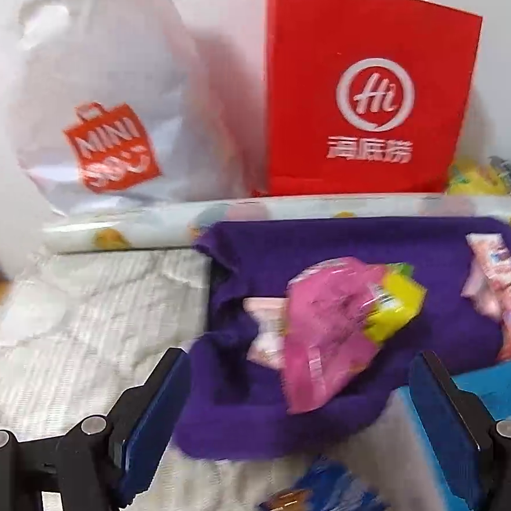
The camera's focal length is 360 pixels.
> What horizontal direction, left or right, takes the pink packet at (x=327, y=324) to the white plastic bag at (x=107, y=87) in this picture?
left
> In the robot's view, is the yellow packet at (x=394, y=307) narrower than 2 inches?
yes
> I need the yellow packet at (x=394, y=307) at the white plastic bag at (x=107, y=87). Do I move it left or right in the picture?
left
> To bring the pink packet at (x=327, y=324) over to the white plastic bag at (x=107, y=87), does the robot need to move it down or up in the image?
up
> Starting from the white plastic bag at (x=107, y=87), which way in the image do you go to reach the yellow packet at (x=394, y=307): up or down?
down
